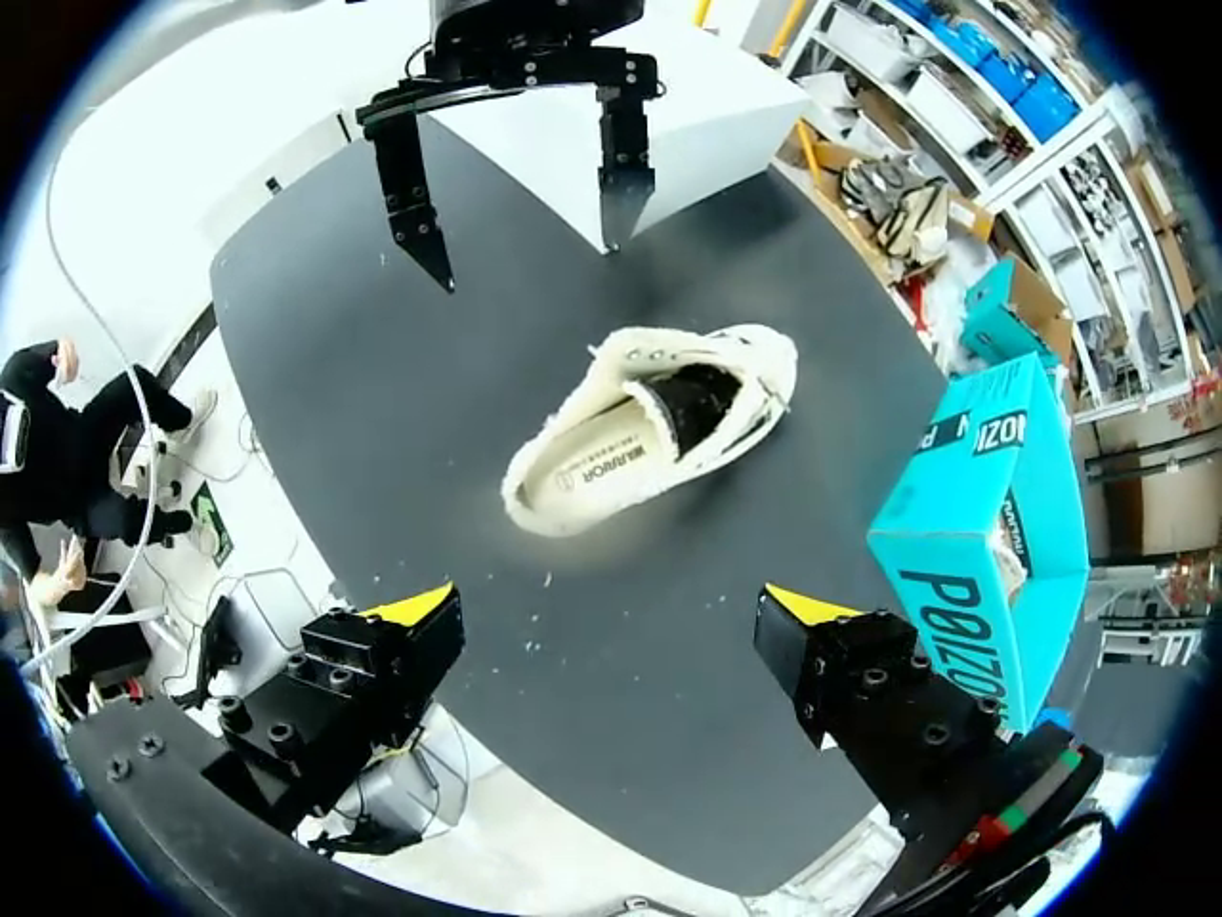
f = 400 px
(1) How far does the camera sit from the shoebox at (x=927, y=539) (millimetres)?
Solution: 267 mm.
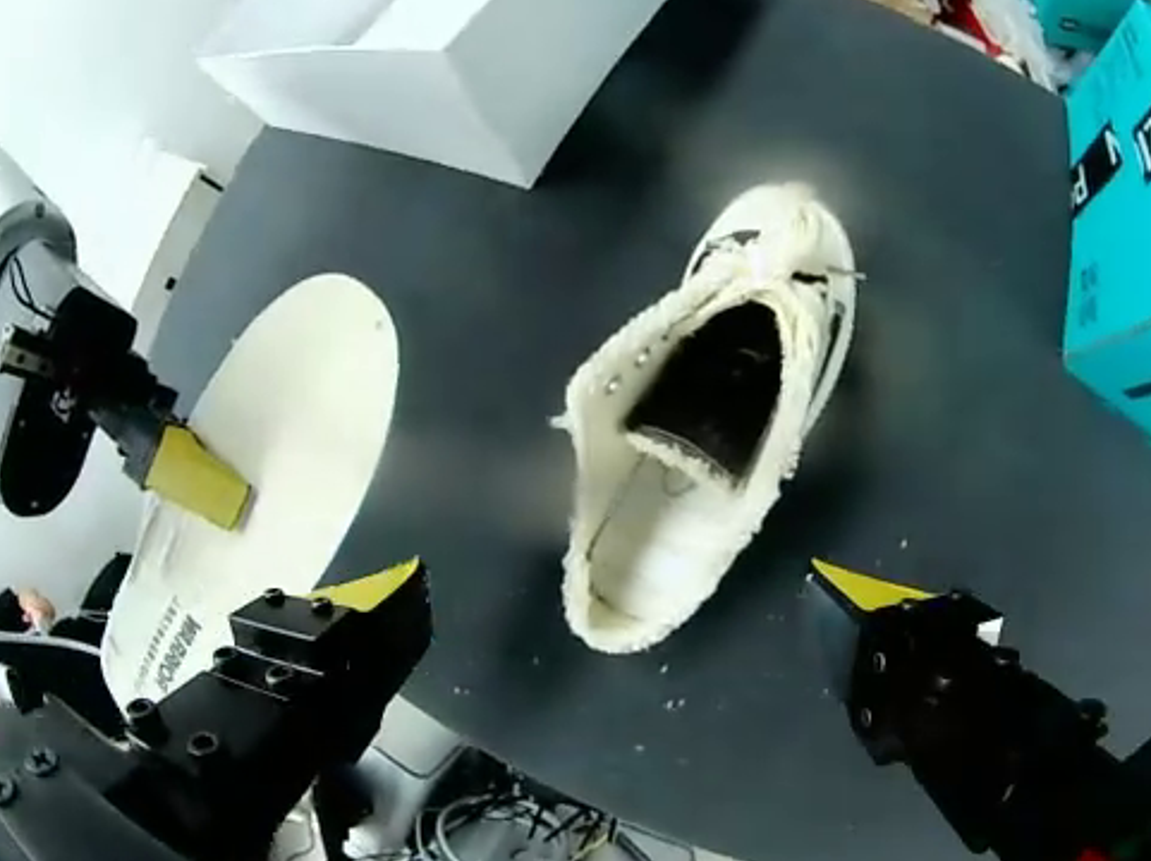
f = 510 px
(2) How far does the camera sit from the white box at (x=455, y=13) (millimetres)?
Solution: 380 mm.
